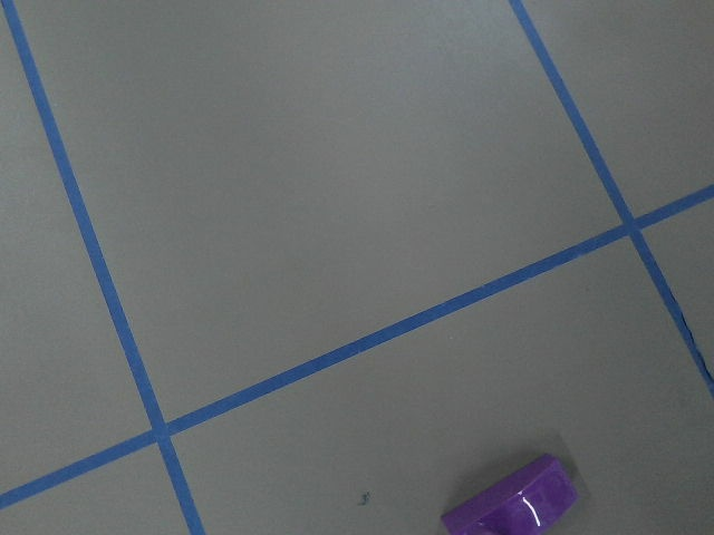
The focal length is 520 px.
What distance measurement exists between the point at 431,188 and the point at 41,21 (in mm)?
356

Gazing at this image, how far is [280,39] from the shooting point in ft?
1.430

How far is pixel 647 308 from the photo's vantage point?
0.410 m

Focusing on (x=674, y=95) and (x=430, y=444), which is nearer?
(x=430, y=444)

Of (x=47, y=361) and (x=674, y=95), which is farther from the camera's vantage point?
(x=674, y=95)

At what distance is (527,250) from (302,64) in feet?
0.788

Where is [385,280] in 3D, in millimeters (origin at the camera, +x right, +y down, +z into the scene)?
(22, 8, 408)

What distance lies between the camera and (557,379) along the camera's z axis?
400mm

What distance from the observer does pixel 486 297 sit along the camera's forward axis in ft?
1.337

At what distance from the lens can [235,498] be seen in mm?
381

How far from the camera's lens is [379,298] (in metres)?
0.405

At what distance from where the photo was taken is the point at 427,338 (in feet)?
1.318

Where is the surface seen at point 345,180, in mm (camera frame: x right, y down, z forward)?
(-9, -73, 419)

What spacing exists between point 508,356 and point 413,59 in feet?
0.841

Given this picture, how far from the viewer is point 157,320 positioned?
0.398 metres

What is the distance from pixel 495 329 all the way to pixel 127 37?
38.7 cm

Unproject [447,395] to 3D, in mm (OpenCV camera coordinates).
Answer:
(69, 96, 396)

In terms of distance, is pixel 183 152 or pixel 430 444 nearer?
pixel 430 444

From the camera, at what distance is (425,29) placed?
0.441 meters

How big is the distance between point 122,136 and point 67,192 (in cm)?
6.2

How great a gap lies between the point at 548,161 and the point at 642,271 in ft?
0.380
